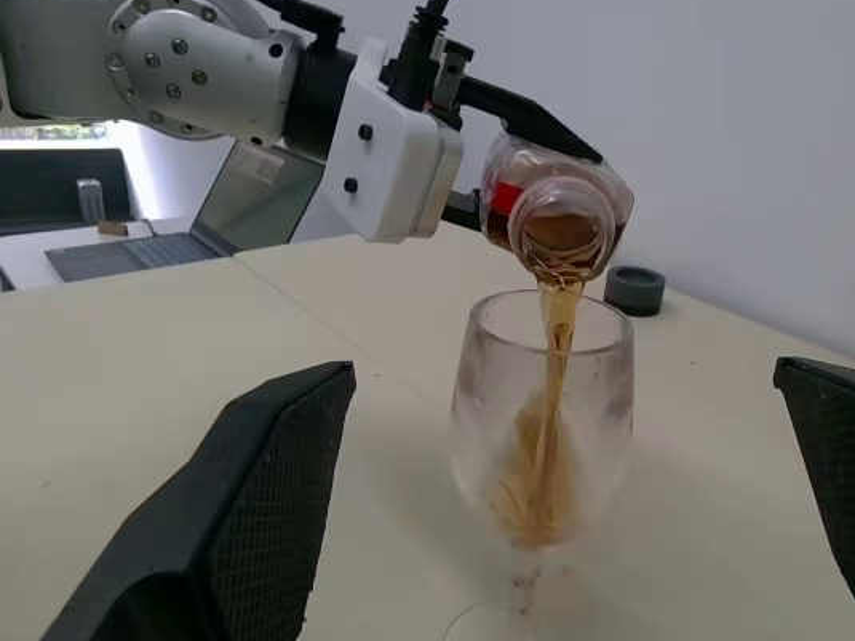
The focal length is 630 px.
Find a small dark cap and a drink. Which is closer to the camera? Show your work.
Small dark cap: pixel (633, 290), depth ~ 63.8 cm
Drink: pixel (550, 416), depth ~ 21.8 cm
Comparison: 21.8 < 63.8
Answer: drink
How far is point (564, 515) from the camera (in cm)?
23.4
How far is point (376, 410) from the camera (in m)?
0.448
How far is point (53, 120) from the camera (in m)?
0.245
